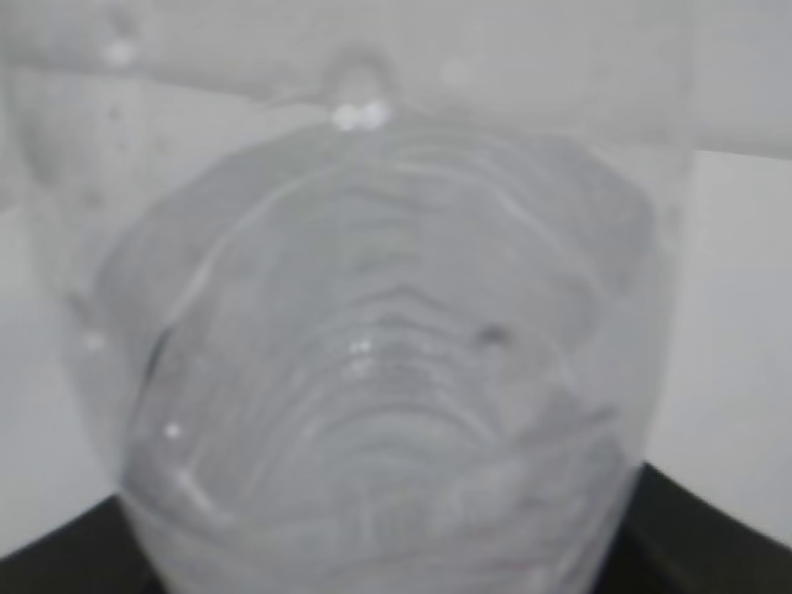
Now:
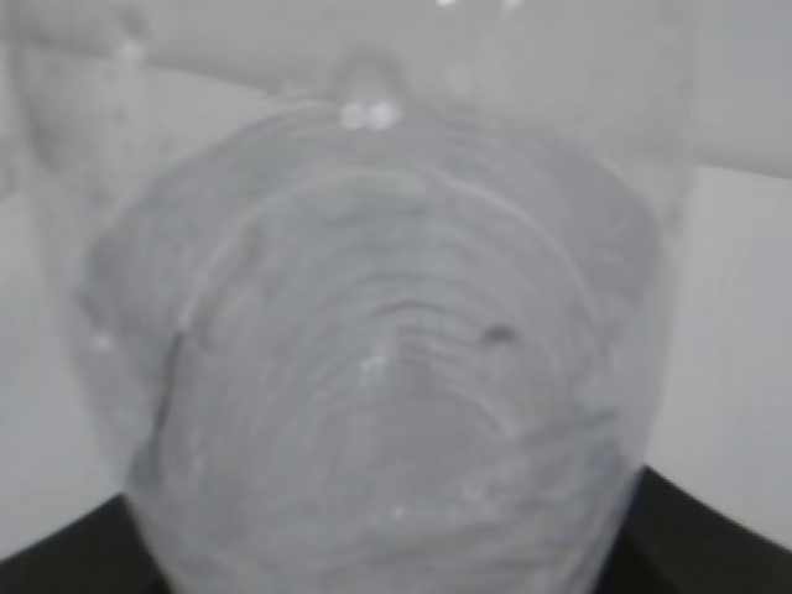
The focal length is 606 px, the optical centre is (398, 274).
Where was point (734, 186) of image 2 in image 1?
[753, 164]
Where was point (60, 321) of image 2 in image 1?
[49, 334]
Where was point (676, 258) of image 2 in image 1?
[696, 241]
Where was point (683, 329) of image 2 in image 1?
[708, 316]
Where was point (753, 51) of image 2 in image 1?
[767, 20]
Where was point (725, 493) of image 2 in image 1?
[764, 491]
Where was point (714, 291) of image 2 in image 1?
[739, 274]
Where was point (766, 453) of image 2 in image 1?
out of view
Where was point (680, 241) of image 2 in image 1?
[699, 224]
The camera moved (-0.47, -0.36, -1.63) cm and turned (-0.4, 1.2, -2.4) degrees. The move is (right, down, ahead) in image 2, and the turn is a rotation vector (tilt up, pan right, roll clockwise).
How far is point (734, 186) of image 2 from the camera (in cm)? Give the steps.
Same point in image 1: (753, 164)
Lens distortion: small
Without the rotation = (753, 164) rotated by (0.4, -1.2, 2.4) degrees = (741, 176)
Parallax in y = 176 - 186 = -10 px
Pixels from centre = 176 - 274 = -98 px
Depth = (focal length · move down - pixels from centre · move ahead) / parallax = (606 · (-0.36) - (-98) · (-1.63)) / (-10) = (-218.16 - 159.74) / (-10) = -377.9 / (-10) = 37.8 cm
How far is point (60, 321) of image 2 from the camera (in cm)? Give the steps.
Same point in image 1: (49, 334)
Lens distortion: small
Without the rotation = (49, 334) rotated by (0.4, -1.2, 2.4) degrees = (30, 315)
Parallax in x = 30 - 60 = -30 px
Pixels from centre = 30 - 398 = -368 px
Depth = (focal length · move right - pixels from centre · move ahead) / parallax = (606 · (-0.47) - (-368) · (-1.63)) / (-30) = (-284.82 - 599.84) / (-30) = -884.66 / (-30) = 29.5 cm
